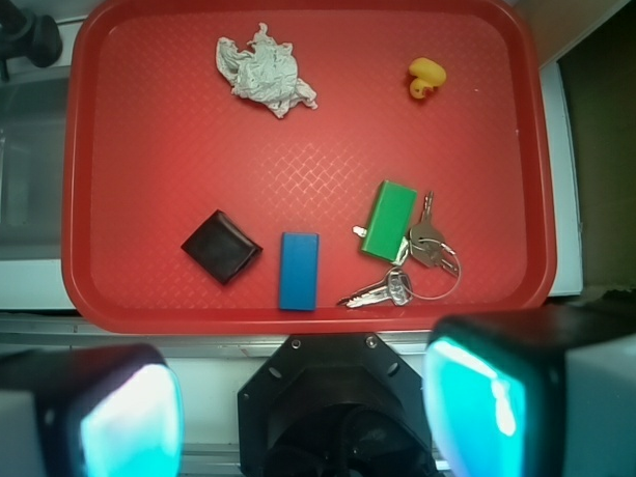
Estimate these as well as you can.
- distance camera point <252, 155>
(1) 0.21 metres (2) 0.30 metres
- (2)
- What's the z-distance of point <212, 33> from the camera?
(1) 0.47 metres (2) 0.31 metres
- (2)
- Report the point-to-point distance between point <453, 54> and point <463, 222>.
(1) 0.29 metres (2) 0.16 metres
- (2)
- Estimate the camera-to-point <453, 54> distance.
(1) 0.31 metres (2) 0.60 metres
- (1)
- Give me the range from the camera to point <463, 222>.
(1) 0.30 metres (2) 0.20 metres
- (1)
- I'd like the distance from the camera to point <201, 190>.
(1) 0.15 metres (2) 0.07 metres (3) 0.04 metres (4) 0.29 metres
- (4)
